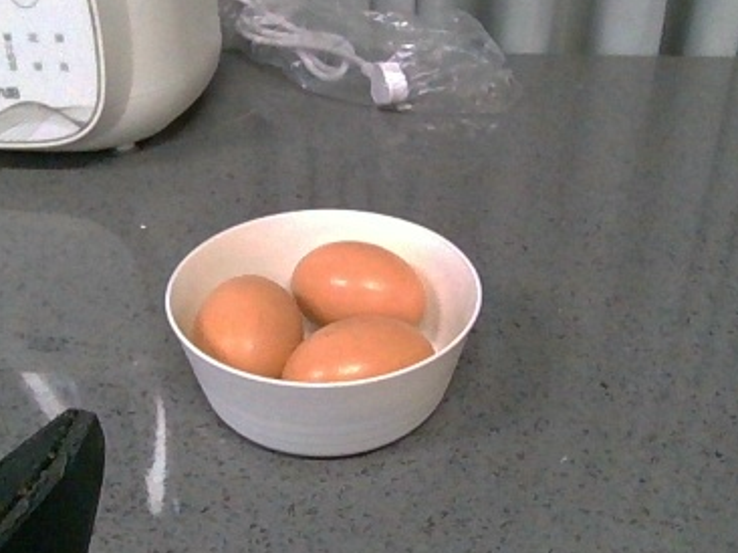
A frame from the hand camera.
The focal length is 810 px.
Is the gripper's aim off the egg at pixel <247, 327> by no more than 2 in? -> No
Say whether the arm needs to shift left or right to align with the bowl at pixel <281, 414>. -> Left
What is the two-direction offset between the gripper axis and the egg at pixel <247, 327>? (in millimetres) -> Left: 45 mm; down: 101 mm
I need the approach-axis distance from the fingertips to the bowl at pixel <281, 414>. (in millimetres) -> 130 mm
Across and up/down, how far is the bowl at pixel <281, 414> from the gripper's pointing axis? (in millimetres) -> Left: 31 mm; down: 112 mm
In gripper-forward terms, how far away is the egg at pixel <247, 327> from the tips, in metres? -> 0.164 m
